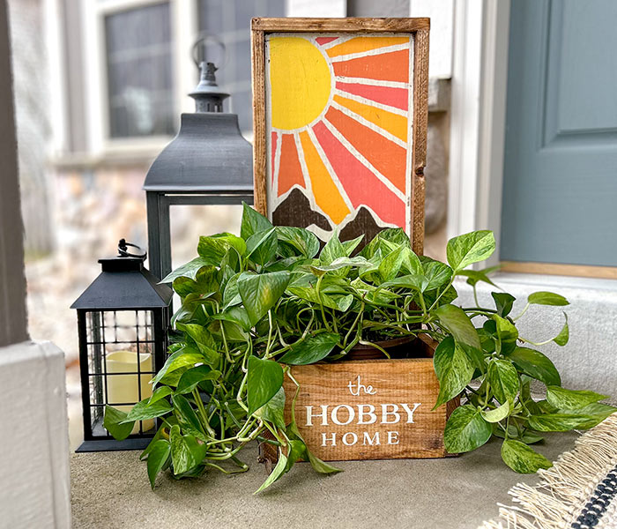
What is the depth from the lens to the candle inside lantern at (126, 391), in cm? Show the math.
Edge pixels: (128, 350), (131, 434)
True size parallel to the image plane ≈ 13.8 cm
Apparent size = √((131 - 128)² + (434 - 350)²) = 84 px
Focal length ≈ 540 px
Depth = focal length · true size / apparent size = 540 · 13.8 / 84 = 88.7 cm
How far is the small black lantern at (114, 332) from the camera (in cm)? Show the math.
Edge pixels: (119, 239), (129, 449)
True size parallel to the image plane ≈ 33.5 cm
Apparent size = √((129 - 119)² + (449 - 239)²) = 210 px
Depth = focal length · true size / apparent size = 540 · 33.5 / 210 = 86.1 cm
